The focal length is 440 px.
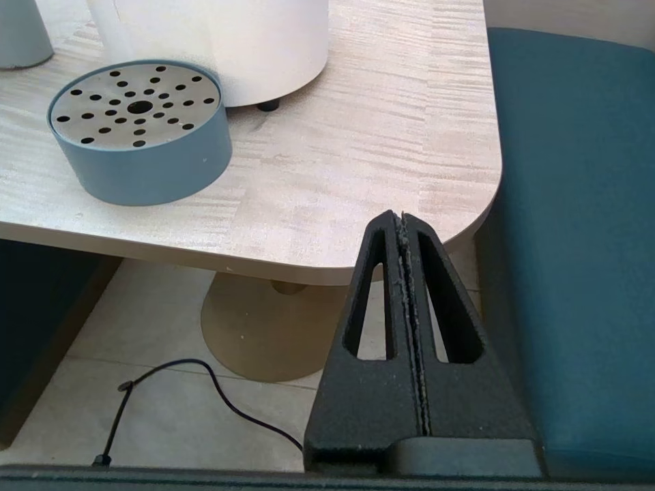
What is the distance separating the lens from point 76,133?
0.303 m

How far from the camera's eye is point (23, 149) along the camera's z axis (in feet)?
1.201

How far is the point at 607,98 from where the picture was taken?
0.939 meters

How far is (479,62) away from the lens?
42.8 centimetres

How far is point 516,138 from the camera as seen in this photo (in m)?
0.853

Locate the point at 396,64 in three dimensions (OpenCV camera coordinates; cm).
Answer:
(6.9, -18.1, 44.0)

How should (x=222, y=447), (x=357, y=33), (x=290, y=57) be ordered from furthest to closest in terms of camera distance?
(x=222, y=447) > (x=357, y=33) > (x=290, y=57)

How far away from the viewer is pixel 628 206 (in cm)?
72.0

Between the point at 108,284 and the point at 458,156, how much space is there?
1042mm

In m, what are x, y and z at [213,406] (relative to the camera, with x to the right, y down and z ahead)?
(-0.236, 0.334, 0.933)

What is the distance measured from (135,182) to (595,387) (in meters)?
0.552

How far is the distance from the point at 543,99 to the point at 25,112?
93.8 centimetres

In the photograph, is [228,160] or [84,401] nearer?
[228,160]

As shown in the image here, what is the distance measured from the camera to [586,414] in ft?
1.652

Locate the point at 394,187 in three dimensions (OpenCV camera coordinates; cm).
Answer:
(4.9, -4.2, 32.2)

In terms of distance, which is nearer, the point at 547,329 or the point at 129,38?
the point at 129,38

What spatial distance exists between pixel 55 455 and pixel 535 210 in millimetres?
1013

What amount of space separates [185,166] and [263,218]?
64mm

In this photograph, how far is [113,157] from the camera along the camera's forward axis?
11.22 inches

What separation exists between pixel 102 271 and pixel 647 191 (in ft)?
3.806

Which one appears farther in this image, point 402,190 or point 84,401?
point 84,401

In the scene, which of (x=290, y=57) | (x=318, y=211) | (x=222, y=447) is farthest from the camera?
(x=222, y=447)

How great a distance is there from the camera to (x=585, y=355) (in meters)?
0.549
